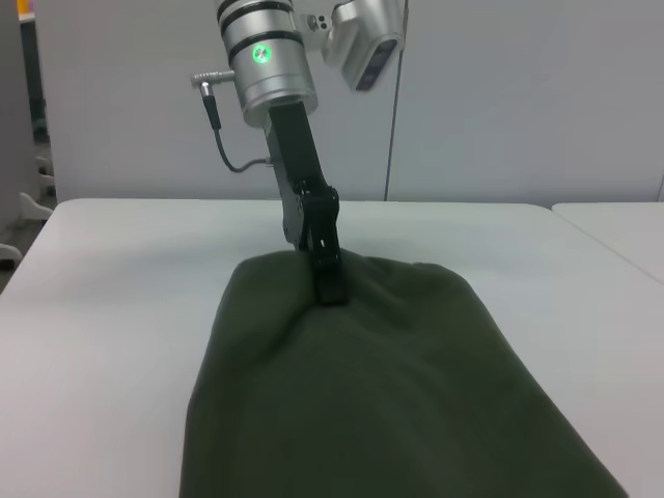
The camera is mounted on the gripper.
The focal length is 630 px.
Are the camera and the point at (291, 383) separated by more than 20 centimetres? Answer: Yes
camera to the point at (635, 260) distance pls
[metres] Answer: About 0.664 metres
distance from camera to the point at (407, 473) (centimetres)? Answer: About 30.0 centimetres
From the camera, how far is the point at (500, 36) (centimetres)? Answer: About 75.4 centimetres
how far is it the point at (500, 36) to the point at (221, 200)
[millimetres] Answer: About 385 millimetres
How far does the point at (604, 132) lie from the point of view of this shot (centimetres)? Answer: About 83.1 centimetres
